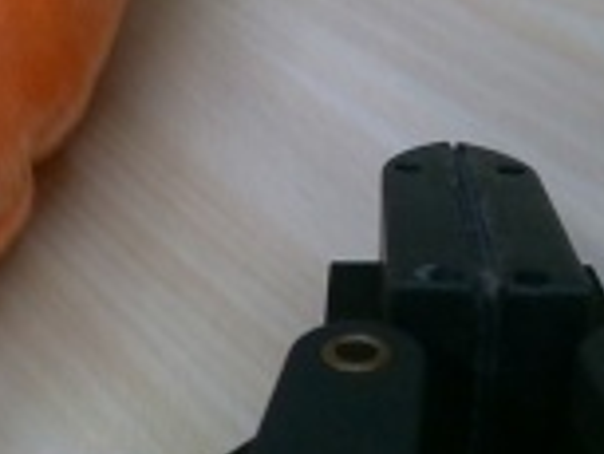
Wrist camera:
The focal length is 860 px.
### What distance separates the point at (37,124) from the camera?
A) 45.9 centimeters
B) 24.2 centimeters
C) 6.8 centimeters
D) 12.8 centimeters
D)

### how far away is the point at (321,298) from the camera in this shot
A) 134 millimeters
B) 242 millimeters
A)

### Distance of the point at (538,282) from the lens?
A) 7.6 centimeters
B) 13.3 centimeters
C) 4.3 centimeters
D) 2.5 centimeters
A)

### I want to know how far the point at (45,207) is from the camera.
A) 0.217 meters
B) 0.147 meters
B)

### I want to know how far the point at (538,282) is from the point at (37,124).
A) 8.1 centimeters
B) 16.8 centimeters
A)

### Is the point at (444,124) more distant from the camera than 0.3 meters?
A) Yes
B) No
B)

